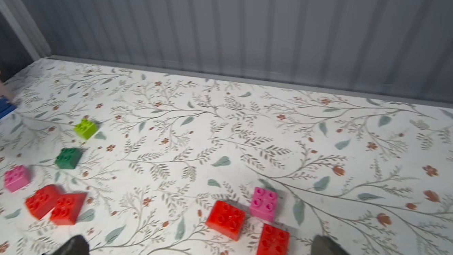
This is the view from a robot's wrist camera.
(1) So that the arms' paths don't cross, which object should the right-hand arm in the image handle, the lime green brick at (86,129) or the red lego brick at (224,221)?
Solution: the red lego brick
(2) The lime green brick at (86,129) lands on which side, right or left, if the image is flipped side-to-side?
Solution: right
